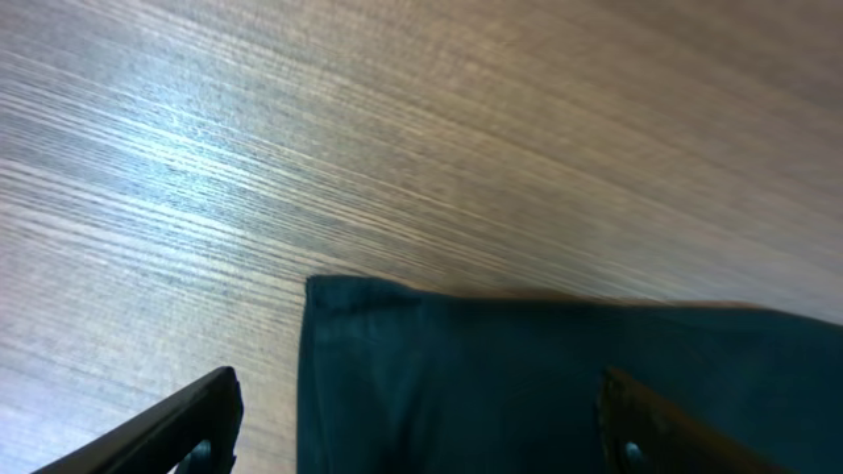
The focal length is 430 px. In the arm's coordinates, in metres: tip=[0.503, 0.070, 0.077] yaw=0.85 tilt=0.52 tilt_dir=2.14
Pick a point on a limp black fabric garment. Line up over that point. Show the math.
Limp black fabric garment: at (449, 382)
Where the gripper would land: (389, 329)
Error right in the picture ≈ 0.026 m
Error up in the picture ≈ -0.022 m
Picture right, in the arm's axes = (cos(yaw), sin(yaw)) = (cos(0.85), sin(0.85)) = (0.660, 0.751)
Picture up, in the arm's axes = (-sin(yaw), cos(yaw)) = (-0.751, 0.660)
Move = error right * picture right + error up * picture up = 0.026 * (0.660, 0.751) + (-0.022) * (-0.751, 0.660) = (0.034, 0.005) m
Target = tip + move = (0.503, 0.070) + (0.034, 0.005) = (0.537, 0.075) m
Length of the move = sqrt(0.034^2 + 0.005^2) = 0.034 m
Lined up before moving (within 0.02 m)? 0.034 >= 0.02, so no
